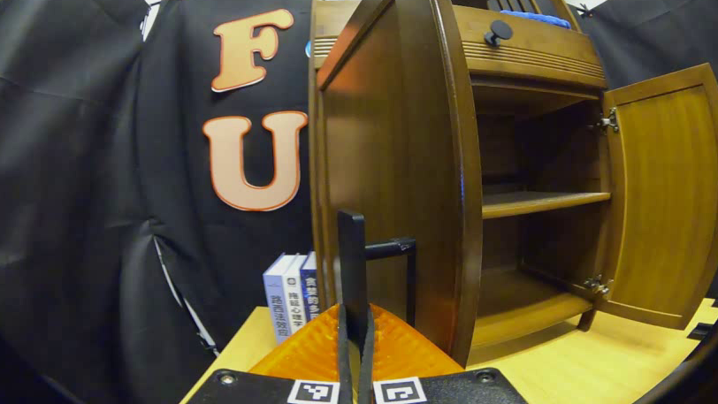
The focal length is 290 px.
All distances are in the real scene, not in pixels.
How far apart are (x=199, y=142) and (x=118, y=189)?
33.0cm

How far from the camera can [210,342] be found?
90.0cm

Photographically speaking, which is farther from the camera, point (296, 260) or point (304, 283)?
point (296, 260)

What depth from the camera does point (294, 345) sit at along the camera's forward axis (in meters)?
0.09

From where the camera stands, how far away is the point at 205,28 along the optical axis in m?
0.73

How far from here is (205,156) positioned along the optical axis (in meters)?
0.80

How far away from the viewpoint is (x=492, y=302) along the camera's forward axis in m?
0.60

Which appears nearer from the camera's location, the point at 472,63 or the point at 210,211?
the point at 472,63

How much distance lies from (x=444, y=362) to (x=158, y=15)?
1418 millimetres

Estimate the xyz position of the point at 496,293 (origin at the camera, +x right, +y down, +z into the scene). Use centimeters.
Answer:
(35.3, 28.1, 64.4)

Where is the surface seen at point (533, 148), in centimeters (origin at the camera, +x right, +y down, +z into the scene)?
(47.8, -14.9, 65.3)

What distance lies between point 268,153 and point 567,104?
81.0 cm

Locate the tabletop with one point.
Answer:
(588, 377)

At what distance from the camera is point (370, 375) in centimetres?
7.5

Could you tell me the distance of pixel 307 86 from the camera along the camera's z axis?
77.3 centimetres

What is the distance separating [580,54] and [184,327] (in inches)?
55.98

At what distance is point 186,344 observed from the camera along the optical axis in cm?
76.5

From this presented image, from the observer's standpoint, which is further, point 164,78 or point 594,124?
point 164,78
